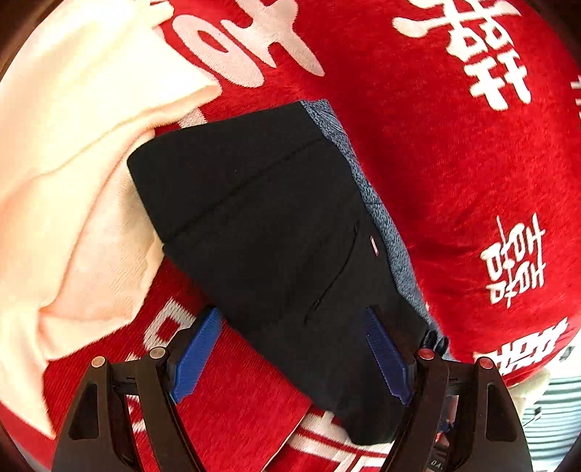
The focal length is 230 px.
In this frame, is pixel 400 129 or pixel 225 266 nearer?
pixel 225 266

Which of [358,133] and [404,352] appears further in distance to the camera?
[358,133]

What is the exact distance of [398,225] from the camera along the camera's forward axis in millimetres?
272

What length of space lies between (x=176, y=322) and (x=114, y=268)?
0.039m

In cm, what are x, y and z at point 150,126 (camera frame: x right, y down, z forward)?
(-7.5, -6.0, 9.4)

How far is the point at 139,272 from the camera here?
0.277ft

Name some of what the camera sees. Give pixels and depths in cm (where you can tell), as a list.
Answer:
- red plush blanket (454, 173): 18.8 cm
- cream cloth (71, 180)
- striped fabric (553, 411)
- blue-grey patterned waistband (378, 209): 19.4 cm

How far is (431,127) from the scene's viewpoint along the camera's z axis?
0.569 feet

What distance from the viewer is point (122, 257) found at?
8.0cm

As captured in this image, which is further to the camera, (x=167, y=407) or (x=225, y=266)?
(x=225, y=266)

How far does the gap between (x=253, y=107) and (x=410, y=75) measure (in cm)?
15.0

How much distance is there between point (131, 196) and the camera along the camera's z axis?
86 millimetres

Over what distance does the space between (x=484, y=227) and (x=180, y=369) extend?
0.314 m

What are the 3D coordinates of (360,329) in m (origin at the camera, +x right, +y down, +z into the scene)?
(0.055, 0.073, 0.159)

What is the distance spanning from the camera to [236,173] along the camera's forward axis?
0.113 meters

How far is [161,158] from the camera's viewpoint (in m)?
0.089

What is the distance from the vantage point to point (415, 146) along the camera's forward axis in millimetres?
194

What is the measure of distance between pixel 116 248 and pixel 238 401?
0.346 feet
